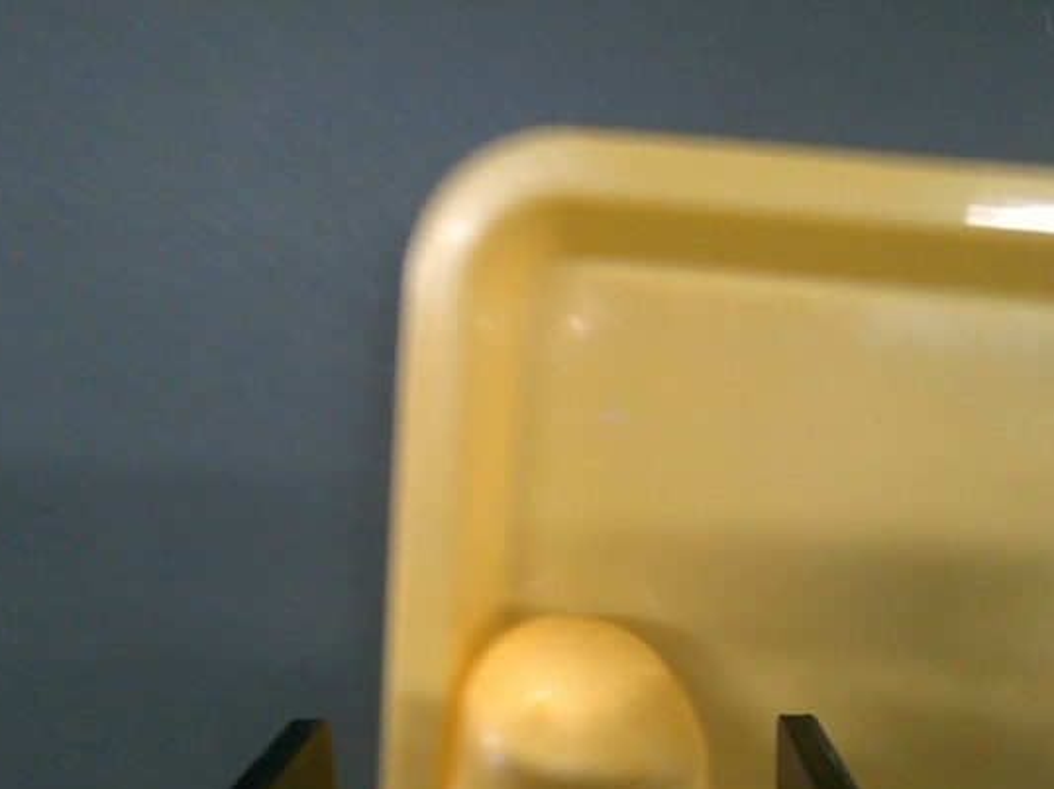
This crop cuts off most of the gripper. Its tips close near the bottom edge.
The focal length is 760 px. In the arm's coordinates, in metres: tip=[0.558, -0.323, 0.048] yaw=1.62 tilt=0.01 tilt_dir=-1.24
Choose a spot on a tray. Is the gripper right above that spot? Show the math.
Tray: at (858, 426)
Going straight down, the gripper lands at: (559, 754)
Gap right in the image: about 0.081 m
Gap up in the image: about 0.071 m
Image right, in the arm's axes = (cos(yaw), sin(yaw)) = (cos(1.62), sin(1.62)) = (-0.049, 0.999)
Image up, in the arm's axes = (-sin(yaw), cos(yaw)) = (-0.999, -0.049)
Move = gap right * image right + gap up * image up = 0.081 * (-0.049, 0.999) + 0.071 * (-0.999, -0.049) = (-0.075, 0.077) m
New position = tip + move = (0.558, -0.323) + (-0.075, 0.077) = (0.483, -0.246) m
Length of the move = sqrt((-0.075)^2 + 0.077^2) = 0.107 m
Lined up (within 0.02 m)? 0.107 >= 0.02, so no
